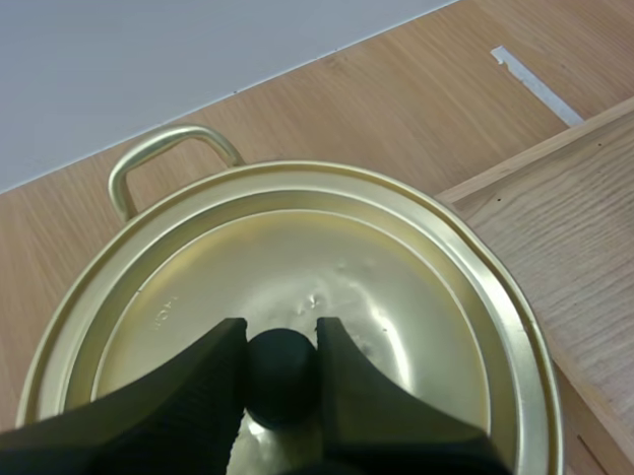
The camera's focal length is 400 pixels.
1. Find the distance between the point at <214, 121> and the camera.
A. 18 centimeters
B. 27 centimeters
B
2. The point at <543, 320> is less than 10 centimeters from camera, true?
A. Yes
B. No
B
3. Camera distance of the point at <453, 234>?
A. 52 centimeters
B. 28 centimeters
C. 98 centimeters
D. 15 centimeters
D
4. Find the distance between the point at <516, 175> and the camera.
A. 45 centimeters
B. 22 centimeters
B
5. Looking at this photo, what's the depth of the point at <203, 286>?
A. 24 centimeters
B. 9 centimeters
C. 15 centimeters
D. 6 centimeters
C
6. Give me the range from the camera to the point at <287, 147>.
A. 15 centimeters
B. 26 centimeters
B
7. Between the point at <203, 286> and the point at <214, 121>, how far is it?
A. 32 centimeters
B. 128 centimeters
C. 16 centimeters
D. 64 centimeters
C
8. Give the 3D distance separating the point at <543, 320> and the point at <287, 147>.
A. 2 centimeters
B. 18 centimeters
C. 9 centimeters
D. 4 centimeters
B
